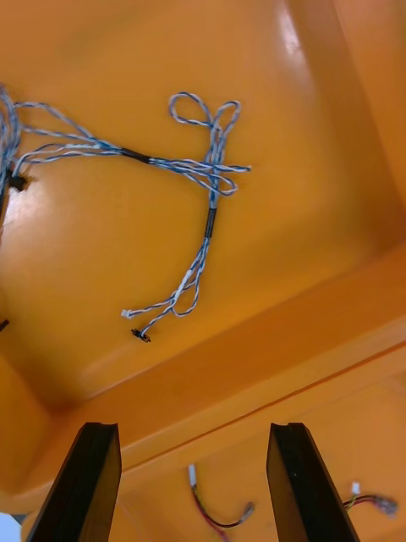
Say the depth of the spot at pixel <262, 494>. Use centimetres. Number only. 29.5
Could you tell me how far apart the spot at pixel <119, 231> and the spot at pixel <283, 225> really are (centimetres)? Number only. 11.0
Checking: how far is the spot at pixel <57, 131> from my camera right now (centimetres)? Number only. 20.1
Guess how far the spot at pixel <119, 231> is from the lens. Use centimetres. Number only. 22.2
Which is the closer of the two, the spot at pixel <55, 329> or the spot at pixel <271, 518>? spot at pixel <55, 329>
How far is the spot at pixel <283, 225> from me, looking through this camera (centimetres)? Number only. 22.6
